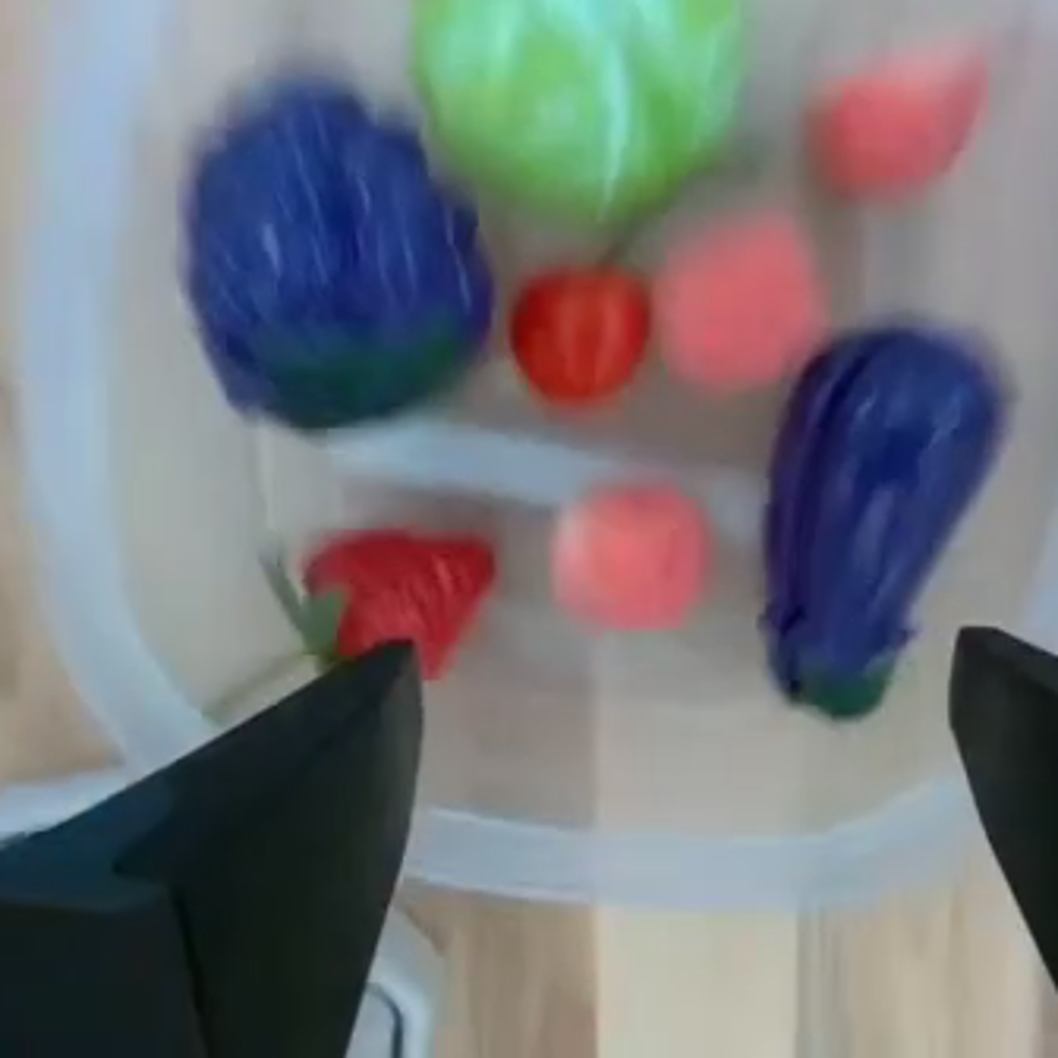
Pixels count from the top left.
### Which direction on screen, down or up, brings the green cabbage to the purple eggplant?
A) up
B) down
B)

### Look at the purple eggplant: is the strawberry located at 398,590 to its left or its right in the photo?
A) left
B) right
A)

### The strawberry located at 398,590 is fixed in place; which horizontal direction should the green cabbage be shifted to reach it?
A) left
B) right
A)

### Is the purple eggplant more than 2 inches in width?
A) Yes
B) No
B)

### To reach the strawberry located at 398,590 in this image, which way should the green cabbage go vertically?
A) up
B) down
B)

